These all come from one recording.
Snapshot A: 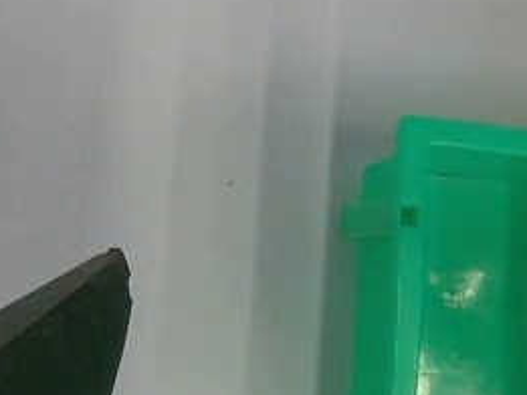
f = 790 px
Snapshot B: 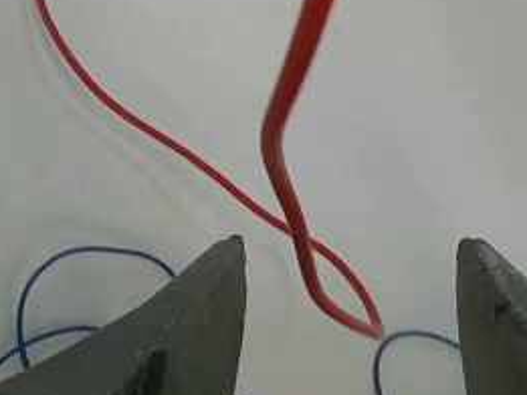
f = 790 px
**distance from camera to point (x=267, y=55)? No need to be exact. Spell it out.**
Three hundred fifty millimetres

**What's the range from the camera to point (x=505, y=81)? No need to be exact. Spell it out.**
Three hundred ninety-six millimetres

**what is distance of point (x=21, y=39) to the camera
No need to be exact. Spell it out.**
Three hundred thirteen millimetres

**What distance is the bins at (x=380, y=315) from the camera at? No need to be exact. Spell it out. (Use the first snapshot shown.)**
Two hundred seventy-seven millimetres

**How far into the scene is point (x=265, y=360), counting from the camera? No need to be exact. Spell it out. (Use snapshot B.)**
Three hundred three millimetres

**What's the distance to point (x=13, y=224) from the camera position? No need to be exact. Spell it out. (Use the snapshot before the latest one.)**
Three hundred nineteen millimetres

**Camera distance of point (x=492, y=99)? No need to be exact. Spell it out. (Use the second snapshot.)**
Three hundred eighty-eight millimetres

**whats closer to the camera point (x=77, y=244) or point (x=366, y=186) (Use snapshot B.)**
Point (x=77, y=244)

